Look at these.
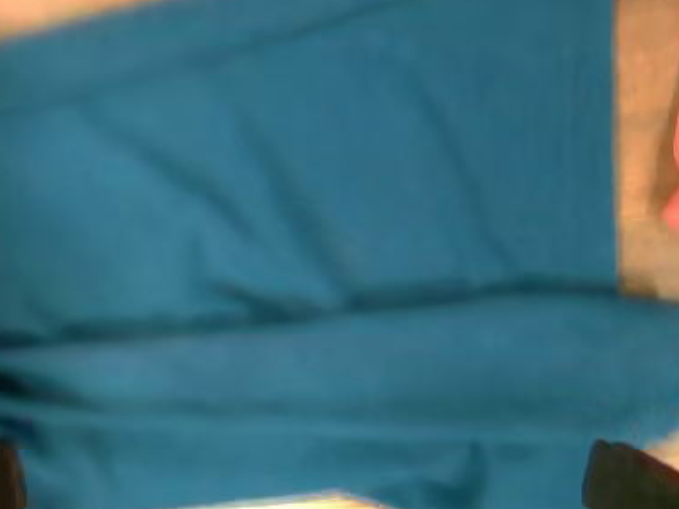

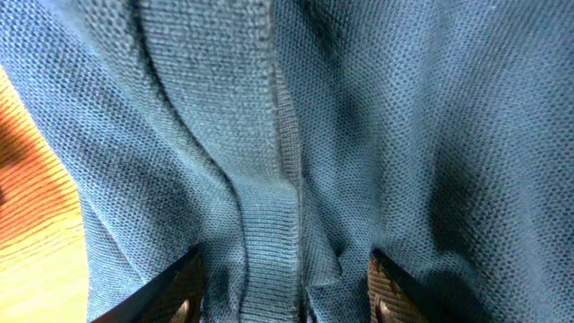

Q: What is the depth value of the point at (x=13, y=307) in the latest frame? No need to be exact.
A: 22 cm or so.
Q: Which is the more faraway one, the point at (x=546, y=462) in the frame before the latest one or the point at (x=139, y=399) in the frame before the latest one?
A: I'd go with the point at (x=139, y=399) in the frame before the latest one.
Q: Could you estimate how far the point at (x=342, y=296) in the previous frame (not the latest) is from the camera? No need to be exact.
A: 32 cm from the camera.
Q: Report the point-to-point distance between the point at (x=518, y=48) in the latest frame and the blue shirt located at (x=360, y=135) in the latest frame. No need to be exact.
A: They're about 4 cm apart.
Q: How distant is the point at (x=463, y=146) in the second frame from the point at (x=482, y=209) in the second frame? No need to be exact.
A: Straight line: 2 cm.
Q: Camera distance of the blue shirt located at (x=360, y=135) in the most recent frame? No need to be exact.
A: Maybe 9 cm.
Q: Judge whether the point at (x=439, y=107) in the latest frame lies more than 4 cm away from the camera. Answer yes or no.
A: yes
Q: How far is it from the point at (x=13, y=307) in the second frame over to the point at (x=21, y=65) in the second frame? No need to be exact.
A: That's roughly 24 cm.
